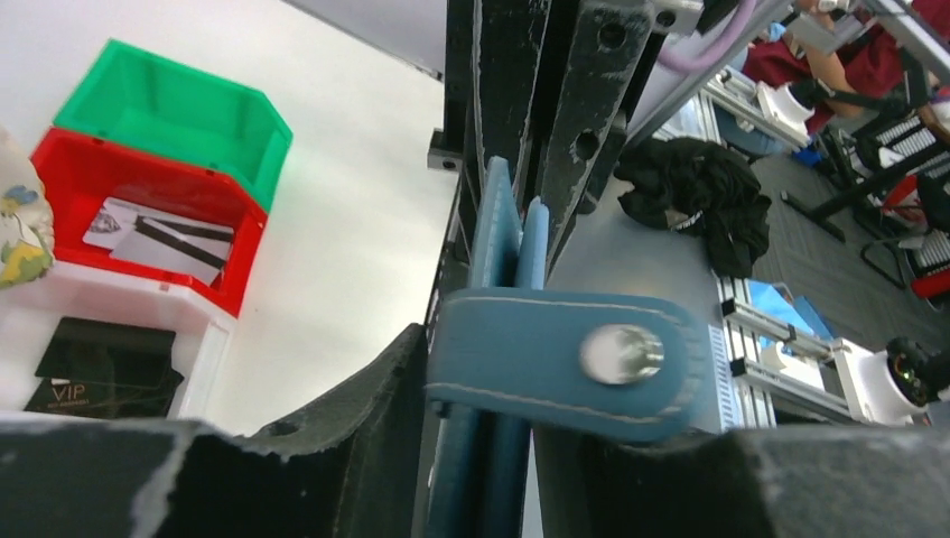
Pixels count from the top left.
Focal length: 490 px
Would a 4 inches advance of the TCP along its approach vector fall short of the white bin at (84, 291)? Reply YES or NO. YES
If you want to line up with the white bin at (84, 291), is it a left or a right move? left
